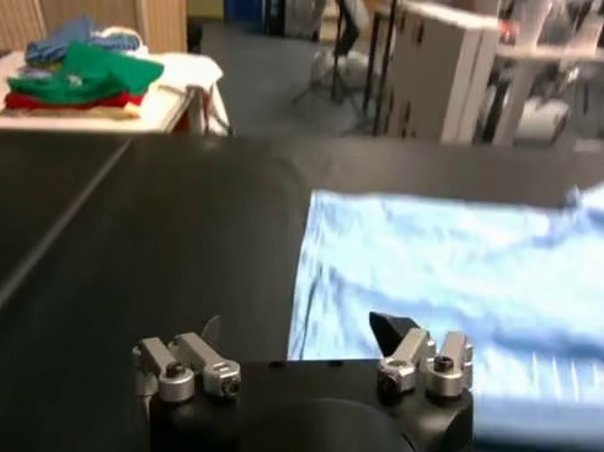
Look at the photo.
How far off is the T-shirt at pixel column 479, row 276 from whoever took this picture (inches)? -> 15.4in.
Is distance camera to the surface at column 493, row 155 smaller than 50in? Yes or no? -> Yes.
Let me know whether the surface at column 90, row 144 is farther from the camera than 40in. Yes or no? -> No.
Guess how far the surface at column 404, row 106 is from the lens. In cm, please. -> 176.3cm.
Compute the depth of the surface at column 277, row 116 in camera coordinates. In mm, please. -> 3086mm.
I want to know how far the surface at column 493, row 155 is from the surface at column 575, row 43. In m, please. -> 1.079m.
